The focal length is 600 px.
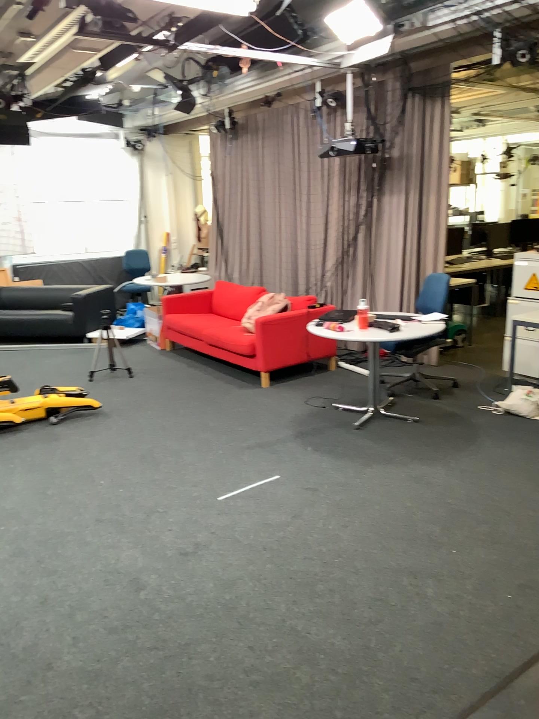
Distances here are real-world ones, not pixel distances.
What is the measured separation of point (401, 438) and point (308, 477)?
2.86 feet

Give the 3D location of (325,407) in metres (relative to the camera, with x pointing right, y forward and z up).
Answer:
(0.46, 4.81, -0.45)

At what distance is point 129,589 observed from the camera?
258 centimetres

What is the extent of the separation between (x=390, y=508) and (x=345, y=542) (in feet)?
1.37

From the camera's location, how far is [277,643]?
224 cm

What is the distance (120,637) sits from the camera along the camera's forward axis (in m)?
2.30

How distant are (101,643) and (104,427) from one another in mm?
2416

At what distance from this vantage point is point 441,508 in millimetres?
3170

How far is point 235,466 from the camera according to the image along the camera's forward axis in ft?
12.4

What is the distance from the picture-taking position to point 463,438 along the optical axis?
4094 millimetres

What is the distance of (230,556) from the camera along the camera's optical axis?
2812 millimetres

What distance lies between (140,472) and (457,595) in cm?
205

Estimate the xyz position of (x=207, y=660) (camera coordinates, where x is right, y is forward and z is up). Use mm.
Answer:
(-220, 2170, -1119)

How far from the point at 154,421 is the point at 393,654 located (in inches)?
113

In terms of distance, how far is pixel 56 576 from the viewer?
2.70m

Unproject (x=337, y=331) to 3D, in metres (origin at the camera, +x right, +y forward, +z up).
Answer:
(0.49, 4.27, 0.14)

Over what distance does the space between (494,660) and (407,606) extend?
1.24 feet

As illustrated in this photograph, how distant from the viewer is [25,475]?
12.3 ft
